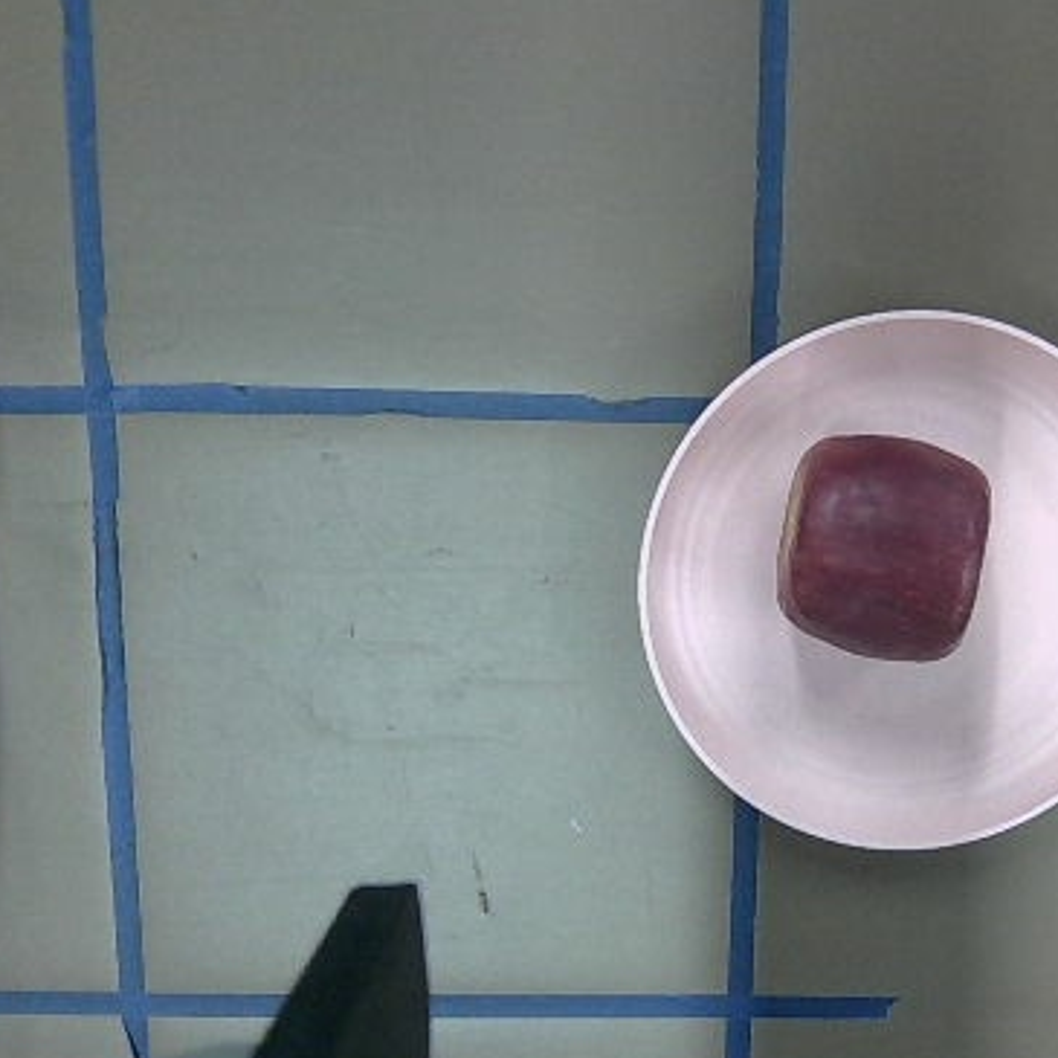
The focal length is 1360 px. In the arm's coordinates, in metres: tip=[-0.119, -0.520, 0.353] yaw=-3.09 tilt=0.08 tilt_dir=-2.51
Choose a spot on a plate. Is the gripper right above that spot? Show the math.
Plate: at (871, 752)
Where the gripper would land: (725, 540)
Offset right in the image ≈ 0.054 m
Offset up in the image ≈ -0.081 m
Image right, in the arm's axes = (cos(yaw), sin(yaw)) = (cos(-3.09), sin(-3.09)) = (-0.999, -0.052)
Image up, in the arm's axes = (-sin(yaw), cos(yaw)) = (0.052, -0.999)
Move = offset right × image right + offset up × image up = 0.054 × (-0.999, -0.052) + (-0.081) × (0.052, -0.999) = (-0.058, 0.078) m
Goal = tip + move = (-0.119, -0.520) + (-0.058, 0.078) = (-0.177, -0.442) m
Distance to move = √((-0.058)² + 0.078²) = 0.097 m
Lined up (within 0.02 m)? 0.097 ≥ 0.02, so no
